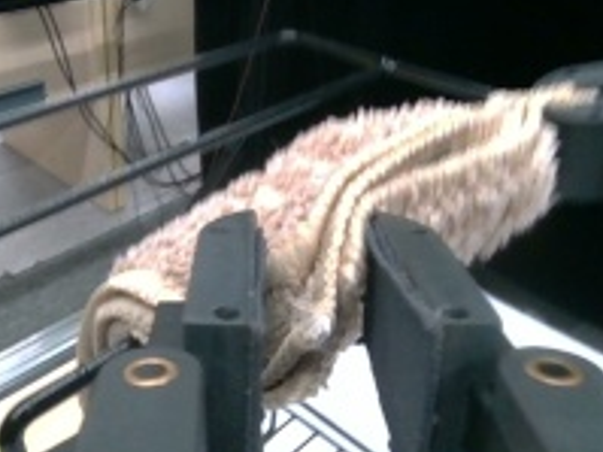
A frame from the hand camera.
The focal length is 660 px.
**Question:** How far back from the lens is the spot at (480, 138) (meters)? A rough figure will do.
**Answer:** About 0.15 meters

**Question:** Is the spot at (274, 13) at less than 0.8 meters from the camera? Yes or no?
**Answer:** No

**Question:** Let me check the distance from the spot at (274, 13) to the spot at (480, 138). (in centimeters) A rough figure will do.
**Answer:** About 130 centimeters

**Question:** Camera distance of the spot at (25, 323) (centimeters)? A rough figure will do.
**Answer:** About 134 centimeters

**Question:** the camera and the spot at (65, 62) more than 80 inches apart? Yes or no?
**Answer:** No

